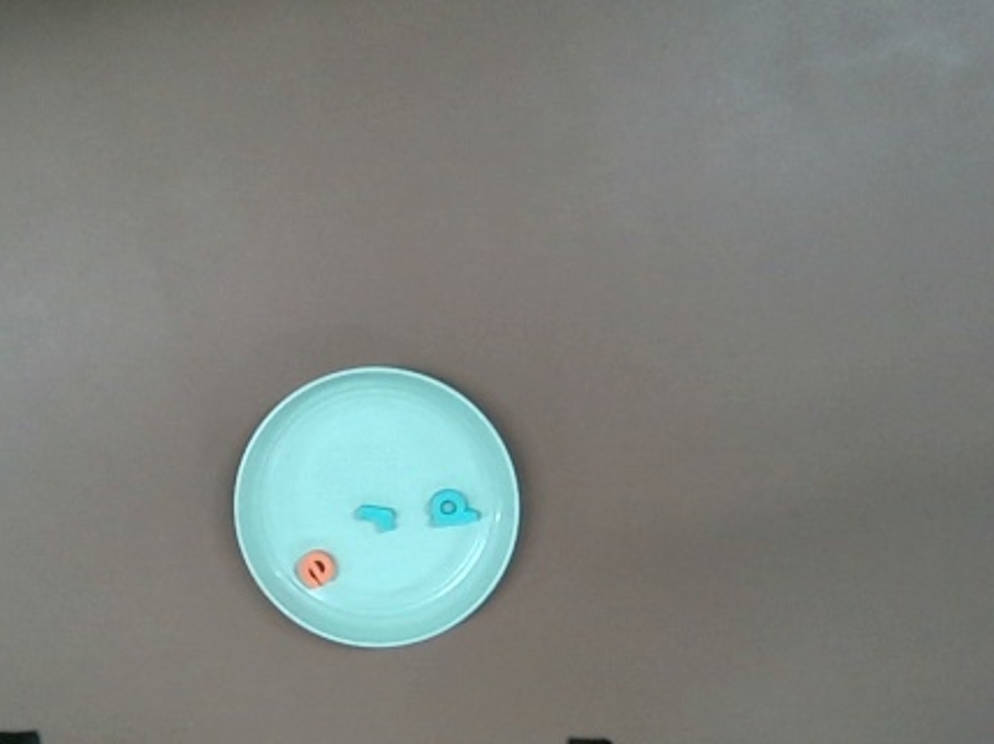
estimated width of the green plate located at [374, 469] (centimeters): 20
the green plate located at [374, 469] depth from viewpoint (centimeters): 64
